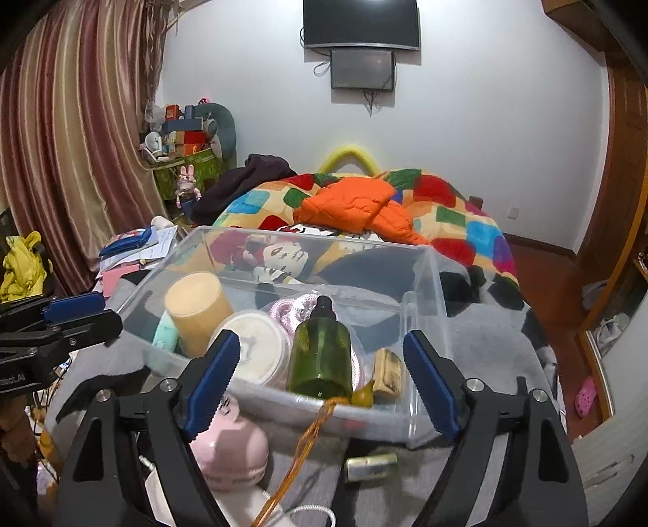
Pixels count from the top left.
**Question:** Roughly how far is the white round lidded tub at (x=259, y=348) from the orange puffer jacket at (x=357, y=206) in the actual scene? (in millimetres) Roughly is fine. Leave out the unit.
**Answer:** 353

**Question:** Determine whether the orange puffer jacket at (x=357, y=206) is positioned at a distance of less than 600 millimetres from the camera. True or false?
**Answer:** true

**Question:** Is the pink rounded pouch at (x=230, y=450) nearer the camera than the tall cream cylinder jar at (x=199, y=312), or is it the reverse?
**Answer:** pink rounded pouch

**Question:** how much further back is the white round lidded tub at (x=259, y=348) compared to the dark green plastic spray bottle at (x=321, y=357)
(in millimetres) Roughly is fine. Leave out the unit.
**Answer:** 22

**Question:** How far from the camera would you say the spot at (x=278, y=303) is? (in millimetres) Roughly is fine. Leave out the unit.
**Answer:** 238

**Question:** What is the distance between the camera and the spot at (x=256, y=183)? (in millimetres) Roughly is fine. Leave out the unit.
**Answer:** 889

